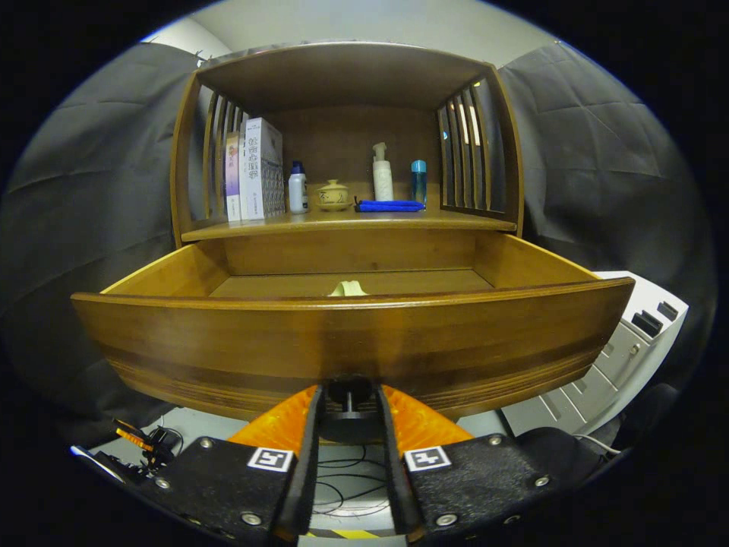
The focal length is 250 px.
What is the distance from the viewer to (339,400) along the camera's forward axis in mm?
133

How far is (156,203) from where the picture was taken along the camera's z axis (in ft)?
2.20

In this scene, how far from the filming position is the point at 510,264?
335 mm

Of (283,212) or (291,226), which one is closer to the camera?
(291,226)

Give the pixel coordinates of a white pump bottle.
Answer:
(382, 172)

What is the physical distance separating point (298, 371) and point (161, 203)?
1.01m

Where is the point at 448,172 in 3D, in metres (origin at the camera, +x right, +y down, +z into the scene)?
(0.226, -0.307, 0.587)

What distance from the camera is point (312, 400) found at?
11.3 cm

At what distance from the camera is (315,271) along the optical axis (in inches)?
17.85

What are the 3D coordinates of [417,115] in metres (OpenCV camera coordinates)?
(0.159, -0.517, 0.562)

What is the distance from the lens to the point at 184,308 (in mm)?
117

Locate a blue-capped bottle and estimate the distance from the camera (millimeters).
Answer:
[418,180], 547 millimeters

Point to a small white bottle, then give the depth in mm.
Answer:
[298, 188], 496 mm

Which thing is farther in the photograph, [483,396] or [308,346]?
[483,396]

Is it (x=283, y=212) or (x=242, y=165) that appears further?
(x=283, y=212)

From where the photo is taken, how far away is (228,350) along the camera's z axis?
128mm

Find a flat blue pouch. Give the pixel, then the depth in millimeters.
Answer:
(390,205), 499 millimeters

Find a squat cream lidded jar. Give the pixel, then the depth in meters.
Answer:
[333, 194], 0.519 meters

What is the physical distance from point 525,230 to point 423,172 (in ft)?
2.52

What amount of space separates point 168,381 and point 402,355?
0.625ft

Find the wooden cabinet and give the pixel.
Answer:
(349, 75)

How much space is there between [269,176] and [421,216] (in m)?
0.33

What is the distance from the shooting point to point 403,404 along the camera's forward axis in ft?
0.36
